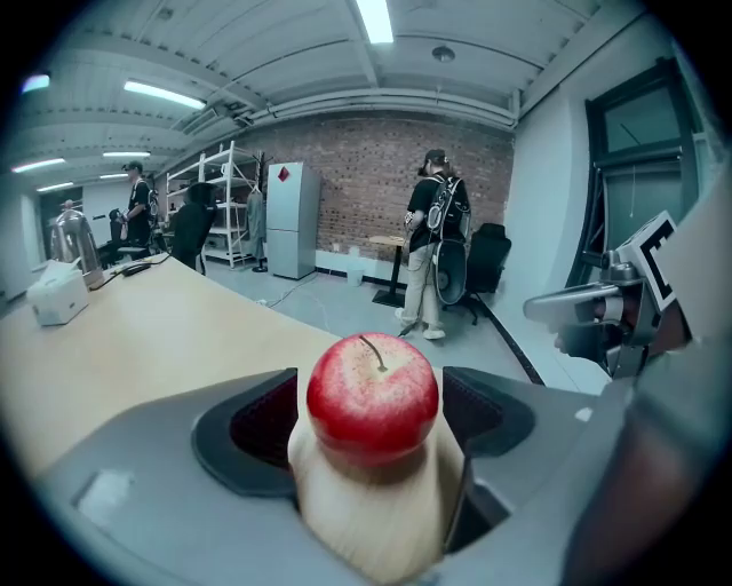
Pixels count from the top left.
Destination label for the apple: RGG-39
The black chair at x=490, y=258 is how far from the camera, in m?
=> About 1.89 metres
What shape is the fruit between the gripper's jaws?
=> Roughly round
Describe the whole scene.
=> A gripper's two dark jaws sit on either side of a red apple at the edge of a light wooden table, with a white tissue box further along it. Behind the table is a room with a brick wall, a pale refrigerator, white shelving and black chairs. People in dark tops and caps are standing in the room, and long ceiling lights shine overhead.
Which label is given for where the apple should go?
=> The apple should go to the place labelled RGG-39.
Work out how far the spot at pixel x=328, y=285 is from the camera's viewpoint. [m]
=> About 2.25 metres
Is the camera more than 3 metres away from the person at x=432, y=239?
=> Nope
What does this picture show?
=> It shows a wide fisheye view from a gripper with an apple between its jaws, in a workroom where people are standing in the background.
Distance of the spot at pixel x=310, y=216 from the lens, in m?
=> About 2.18 metres
